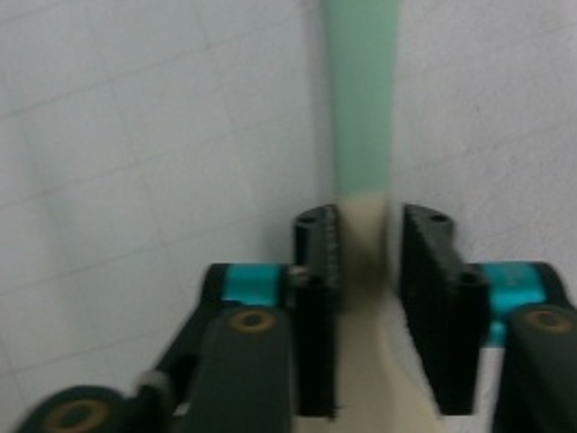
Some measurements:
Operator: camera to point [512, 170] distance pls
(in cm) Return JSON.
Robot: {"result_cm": 10.1}
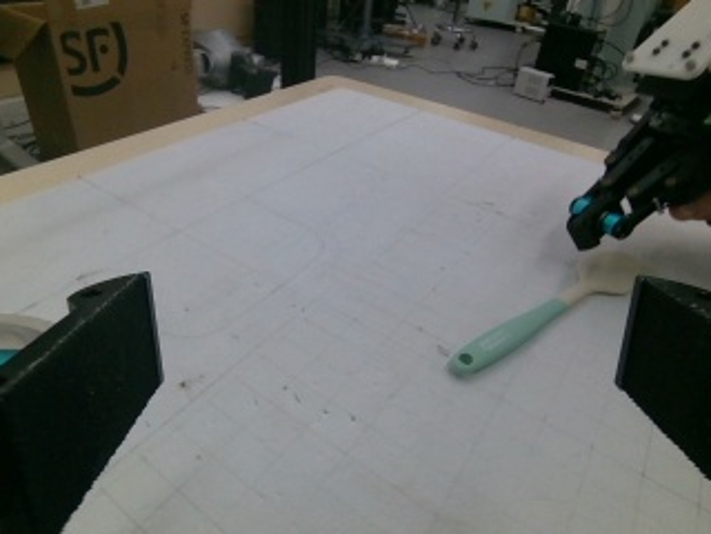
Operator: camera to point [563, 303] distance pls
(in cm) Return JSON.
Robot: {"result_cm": 33.6}
